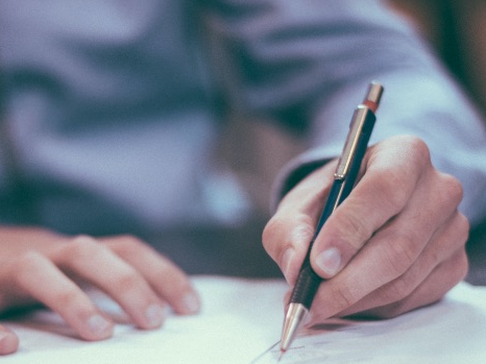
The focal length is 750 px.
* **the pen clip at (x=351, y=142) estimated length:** 1.5 inches
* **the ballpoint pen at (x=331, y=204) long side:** 5.2 inches
